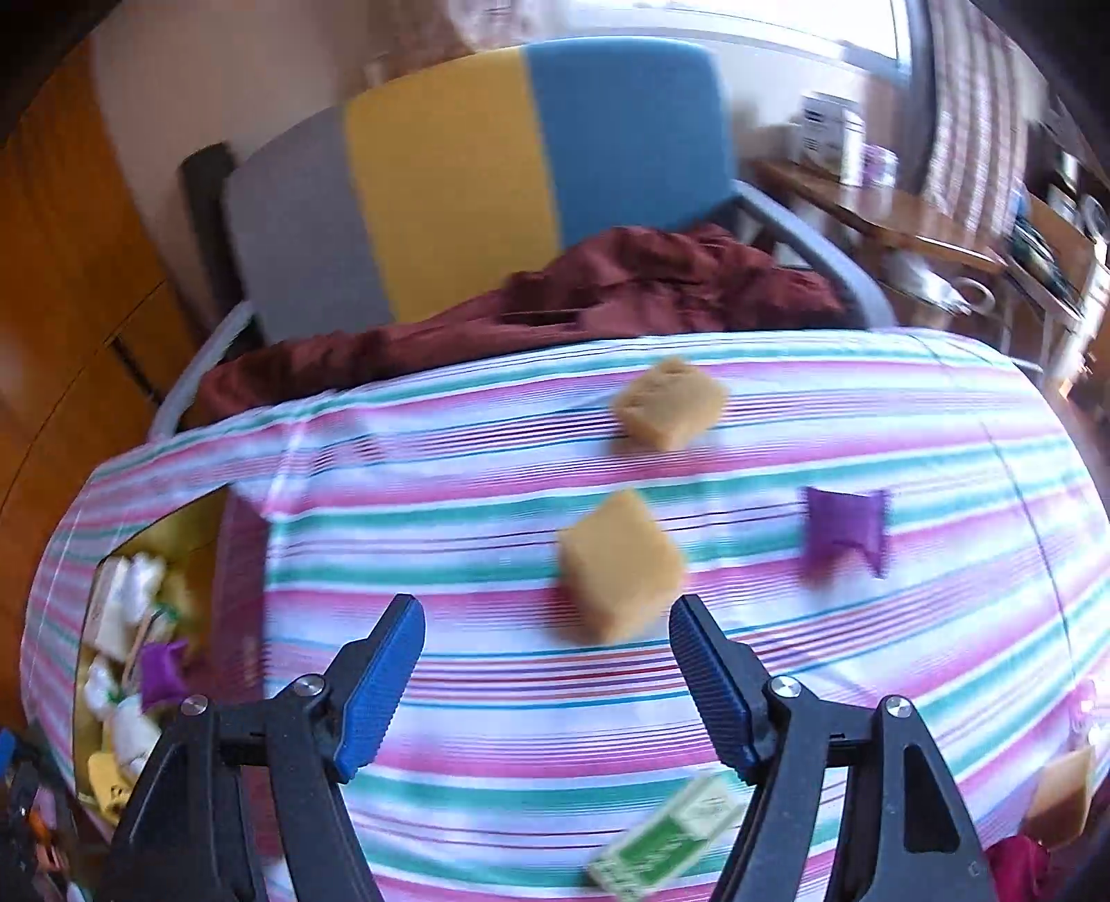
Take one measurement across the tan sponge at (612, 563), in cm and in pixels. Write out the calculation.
Actual size ≈ 6.6 cm
Edges: (580, 519), (652, 619)
Apparent size = √((652 - 580)² + (619 - 519)²) = 123 px
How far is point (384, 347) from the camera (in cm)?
38.6
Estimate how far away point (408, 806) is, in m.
0.172
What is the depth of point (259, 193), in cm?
62.4
